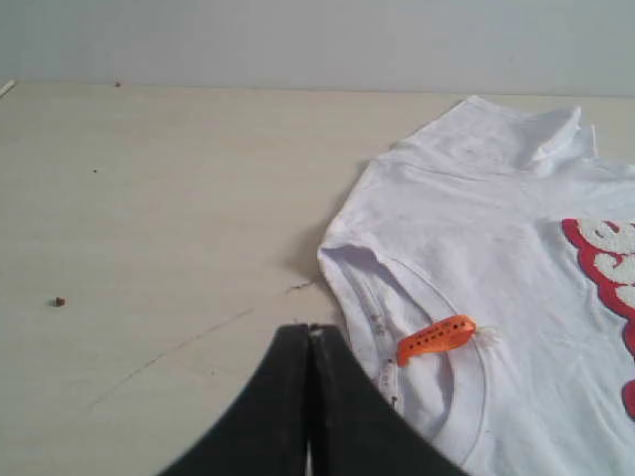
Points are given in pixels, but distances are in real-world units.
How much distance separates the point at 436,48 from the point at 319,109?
159 millimetres

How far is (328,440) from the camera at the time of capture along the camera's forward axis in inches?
2.98

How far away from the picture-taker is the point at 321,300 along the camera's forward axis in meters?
0.38

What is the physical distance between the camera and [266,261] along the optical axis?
407 mm

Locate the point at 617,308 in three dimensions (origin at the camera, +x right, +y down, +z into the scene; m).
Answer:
(0.203, 0.047, 0.378)

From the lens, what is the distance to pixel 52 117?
0.58m

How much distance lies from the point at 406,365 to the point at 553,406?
0.08 meters

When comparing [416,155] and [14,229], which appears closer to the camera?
[14,229]

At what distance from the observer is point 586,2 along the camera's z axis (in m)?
0.61

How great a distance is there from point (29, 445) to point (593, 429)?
30.0 centimetres

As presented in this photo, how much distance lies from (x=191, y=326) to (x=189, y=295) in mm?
29

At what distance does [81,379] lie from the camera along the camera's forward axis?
318mm

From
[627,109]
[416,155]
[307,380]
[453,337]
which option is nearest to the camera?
[307,380]

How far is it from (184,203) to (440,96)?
36.2 centimetres

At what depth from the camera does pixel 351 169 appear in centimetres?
51.9

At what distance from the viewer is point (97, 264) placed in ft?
1.30

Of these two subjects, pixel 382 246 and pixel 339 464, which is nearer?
pixel 339 464

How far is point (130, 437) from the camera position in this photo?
0.953ft

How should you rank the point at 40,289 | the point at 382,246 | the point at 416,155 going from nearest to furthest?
the point at 40,289 → the point at 382,246 → the point at 416,155

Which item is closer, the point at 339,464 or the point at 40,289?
the point at 339,464

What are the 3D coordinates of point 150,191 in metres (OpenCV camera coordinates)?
(-0.147, -0.041, 0.477)

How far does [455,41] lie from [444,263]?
344 mm

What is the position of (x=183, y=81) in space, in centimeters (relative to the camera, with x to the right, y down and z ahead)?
(-16.4, -19.3, 66.0)
